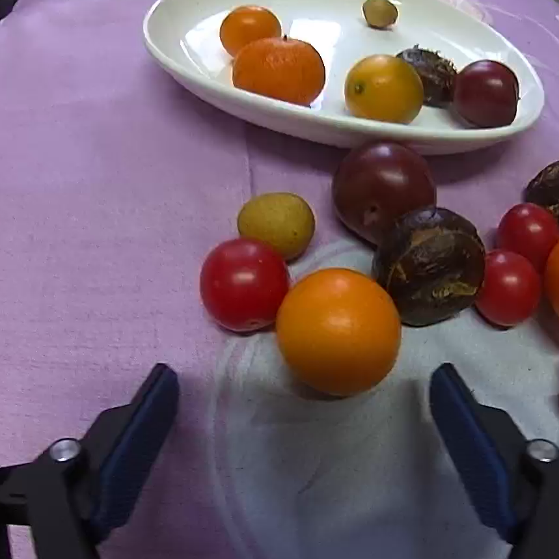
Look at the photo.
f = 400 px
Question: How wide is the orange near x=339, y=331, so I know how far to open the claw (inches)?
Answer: Approximately 1.4 inches

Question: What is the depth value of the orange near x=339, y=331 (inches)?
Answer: Approximately 4.1 inches

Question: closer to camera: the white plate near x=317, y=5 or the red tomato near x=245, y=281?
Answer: The red tomato

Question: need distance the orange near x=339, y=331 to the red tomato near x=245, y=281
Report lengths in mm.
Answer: Approximately 34 millimetres

